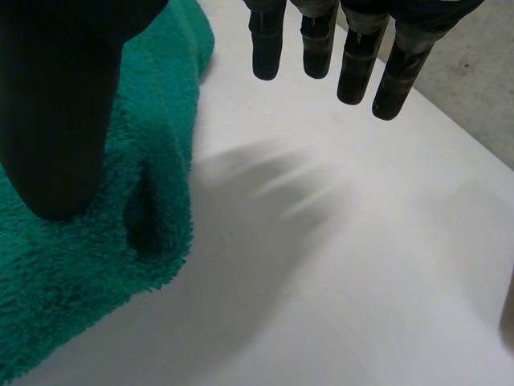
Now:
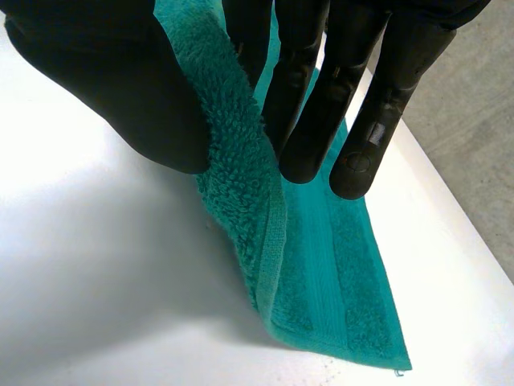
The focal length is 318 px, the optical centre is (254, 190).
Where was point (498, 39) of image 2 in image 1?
out of view
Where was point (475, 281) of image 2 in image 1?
[419, 136]
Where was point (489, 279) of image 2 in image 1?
[437, 131]
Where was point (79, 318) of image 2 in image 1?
out of view
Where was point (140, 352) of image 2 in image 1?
out of view
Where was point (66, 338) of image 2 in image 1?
out of view
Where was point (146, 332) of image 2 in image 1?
out of view
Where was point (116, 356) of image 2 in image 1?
out of view
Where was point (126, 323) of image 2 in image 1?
out of view
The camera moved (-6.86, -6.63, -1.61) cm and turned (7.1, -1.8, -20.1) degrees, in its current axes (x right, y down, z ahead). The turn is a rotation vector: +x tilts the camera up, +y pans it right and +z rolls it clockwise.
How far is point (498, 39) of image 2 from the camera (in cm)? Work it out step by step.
Same point in image 1: out of view, so can't triangulate
Depth by eye ≈ 59.9 cm
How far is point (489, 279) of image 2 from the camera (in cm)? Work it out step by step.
Same point in image 1: (437, 131)
Lens distortion: small
Corrected for the turn = (437, 131) rotated by (-7.1, 1.8, 20.1) degrees = (452, 238)
Parallax in y = 238 − 279 = -41 px
Pixels from centre = 238 − 190 = 48 px
Depth = (focal length × move down − pixels from centre × move ahead) ÷ parallax = (318 × (-6.63) − 48 × (-1.61)) ÷ (-41) = (-2108.34 − (-77.28)) ÷ (-41) = -2031.06 ÷ (-41) = 49.5 cm
